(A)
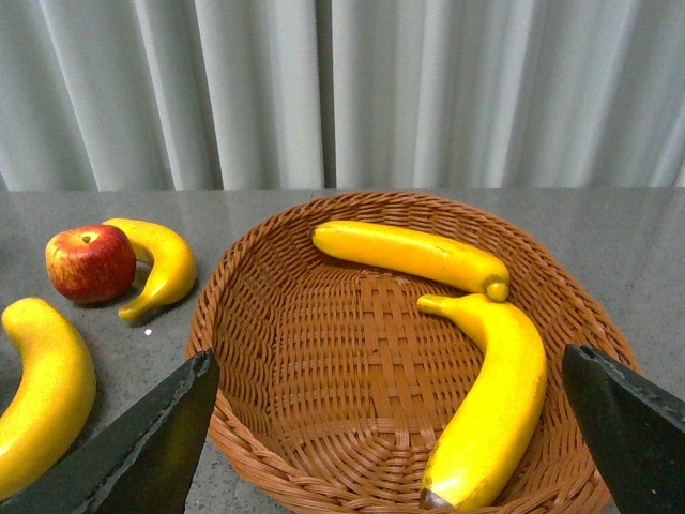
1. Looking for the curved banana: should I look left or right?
left
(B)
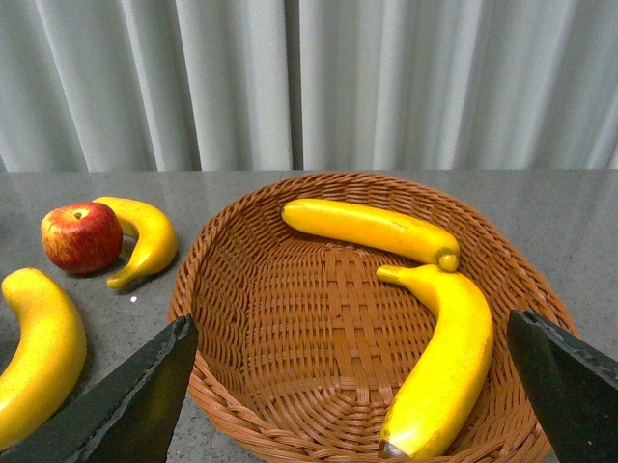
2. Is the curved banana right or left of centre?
left
